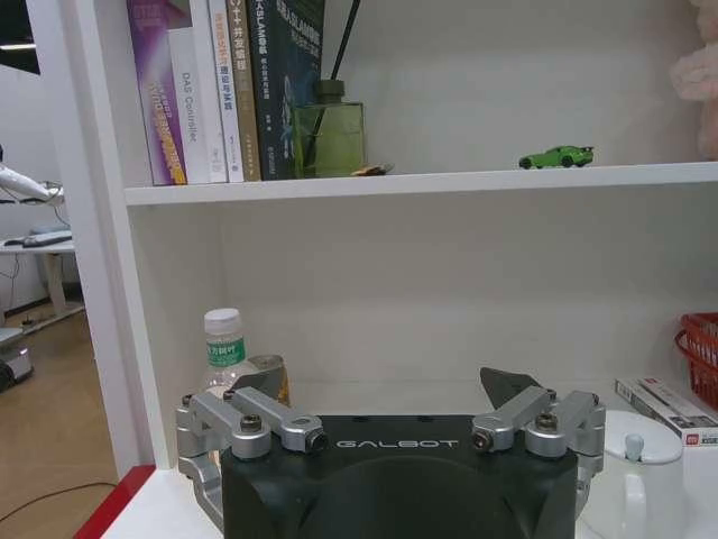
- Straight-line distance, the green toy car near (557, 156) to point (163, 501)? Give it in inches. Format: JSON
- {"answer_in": 23.5}
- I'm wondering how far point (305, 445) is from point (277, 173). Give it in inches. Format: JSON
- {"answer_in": 16.1}
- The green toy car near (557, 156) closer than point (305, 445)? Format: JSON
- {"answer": false}
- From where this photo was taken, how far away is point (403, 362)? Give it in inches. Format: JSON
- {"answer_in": 29.5}
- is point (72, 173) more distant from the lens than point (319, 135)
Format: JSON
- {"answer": true}
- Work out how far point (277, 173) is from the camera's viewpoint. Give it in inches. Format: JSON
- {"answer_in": 20.0}
